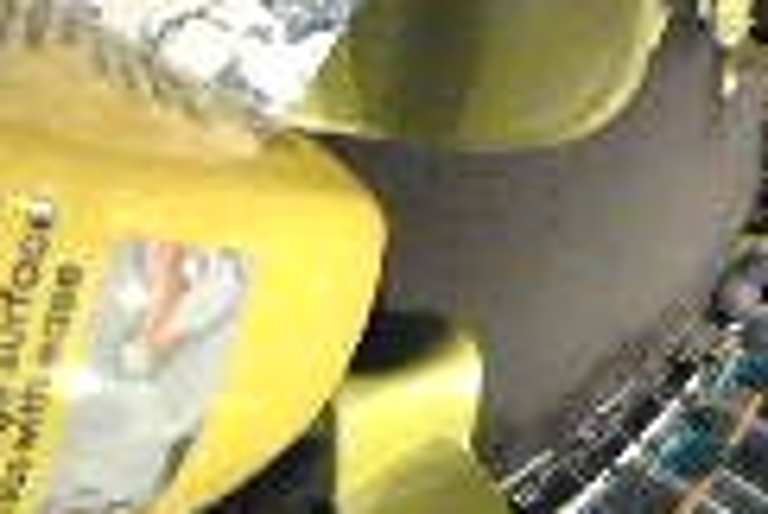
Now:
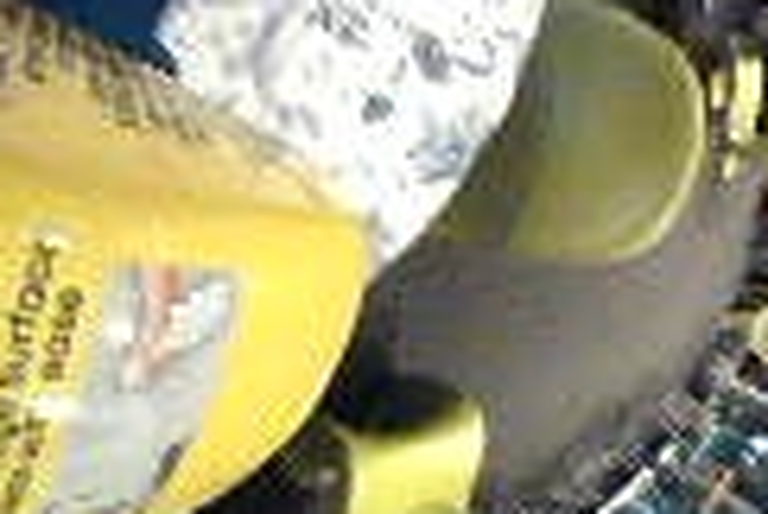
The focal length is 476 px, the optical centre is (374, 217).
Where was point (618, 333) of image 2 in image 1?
[627, 259]
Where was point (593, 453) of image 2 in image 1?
[614, 386]
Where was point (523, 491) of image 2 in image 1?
[545, 430]
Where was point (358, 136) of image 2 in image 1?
out of view
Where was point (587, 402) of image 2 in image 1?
[601, 333]
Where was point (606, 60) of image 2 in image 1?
out of view
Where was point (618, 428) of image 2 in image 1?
[640, 358]
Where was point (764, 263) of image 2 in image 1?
out of view
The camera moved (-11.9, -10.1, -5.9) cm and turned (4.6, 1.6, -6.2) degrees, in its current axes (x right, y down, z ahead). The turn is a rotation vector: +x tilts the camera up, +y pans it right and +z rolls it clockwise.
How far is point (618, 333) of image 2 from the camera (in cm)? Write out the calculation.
Match in image 1: (627, 259)
Lens distortion: too large to triangulate
Depth by eye ≈ 274.8 cm
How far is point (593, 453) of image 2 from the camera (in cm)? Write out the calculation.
Match in image 1: (614, 386)
Lens distortion: too large to triangulate
Depth by eye ≈ 309.7 cm
